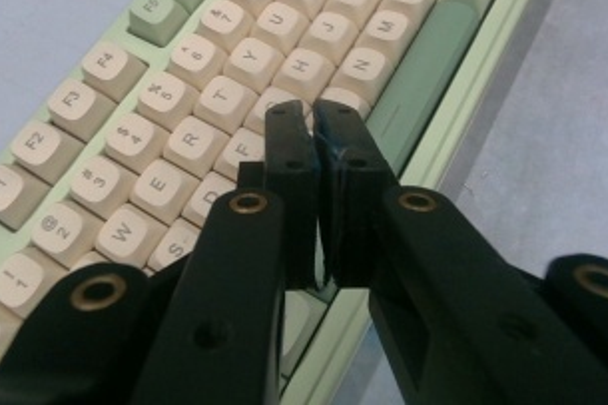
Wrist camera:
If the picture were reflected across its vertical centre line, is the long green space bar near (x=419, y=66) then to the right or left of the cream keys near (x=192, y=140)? Left.
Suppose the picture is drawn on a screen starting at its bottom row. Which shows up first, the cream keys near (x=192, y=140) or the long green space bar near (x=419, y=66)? The cream keys.
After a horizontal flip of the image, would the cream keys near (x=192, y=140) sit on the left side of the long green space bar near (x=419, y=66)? No.
